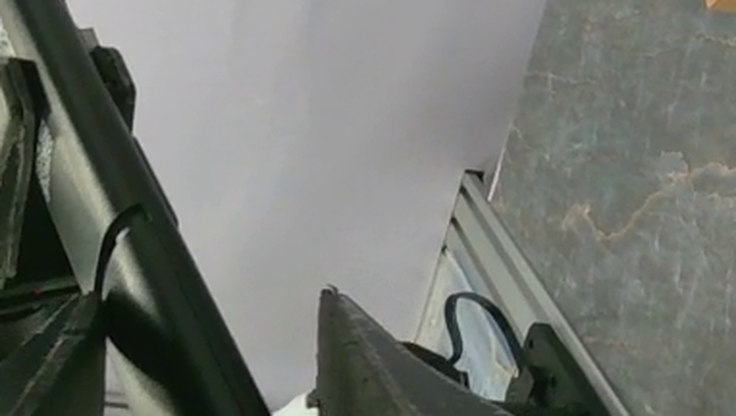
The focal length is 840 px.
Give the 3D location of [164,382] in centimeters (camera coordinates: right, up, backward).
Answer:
(-3.2, -2.7, -12.8)

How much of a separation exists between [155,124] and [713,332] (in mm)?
448

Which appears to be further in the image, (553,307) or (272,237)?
(272,237)

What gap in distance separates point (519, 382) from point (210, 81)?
331mm

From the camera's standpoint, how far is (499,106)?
723 mm

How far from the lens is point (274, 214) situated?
73.6 centimetres

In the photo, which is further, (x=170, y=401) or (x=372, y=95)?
(x=372, y=95)

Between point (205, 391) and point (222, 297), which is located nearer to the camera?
point (205, 391)

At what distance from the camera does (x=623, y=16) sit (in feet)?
1.722

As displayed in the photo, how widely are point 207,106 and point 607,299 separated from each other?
0.351m

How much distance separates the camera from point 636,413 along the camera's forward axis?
0.456 m

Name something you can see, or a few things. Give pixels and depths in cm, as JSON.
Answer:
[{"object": "remote control", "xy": [153, 291], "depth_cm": 13.1}]

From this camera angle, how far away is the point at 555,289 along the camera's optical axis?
1.838 feet

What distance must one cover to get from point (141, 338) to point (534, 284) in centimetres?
47.9

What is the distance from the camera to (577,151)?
0.559 m

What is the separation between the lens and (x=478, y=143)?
736 millimetres

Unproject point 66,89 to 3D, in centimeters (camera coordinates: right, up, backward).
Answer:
(-5.8, 2.3, -15.2)

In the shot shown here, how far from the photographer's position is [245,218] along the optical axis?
733 mm
